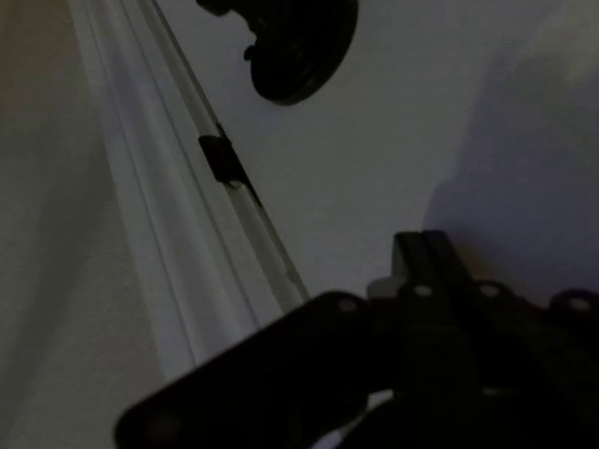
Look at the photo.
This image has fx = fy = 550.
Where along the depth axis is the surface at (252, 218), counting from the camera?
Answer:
0.259 m
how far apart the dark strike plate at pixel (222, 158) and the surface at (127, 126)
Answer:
0.092 m
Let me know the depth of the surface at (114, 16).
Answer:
0.423 m
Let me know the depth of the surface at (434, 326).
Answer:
0.105 m
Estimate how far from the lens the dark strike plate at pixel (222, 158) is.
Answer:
0.286 m
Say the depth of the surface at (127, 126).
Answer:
0.345 m
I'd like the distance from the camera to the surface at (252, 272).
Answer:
0.235 m
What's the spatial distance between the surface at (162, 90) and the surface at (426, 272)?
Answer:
0.250 m
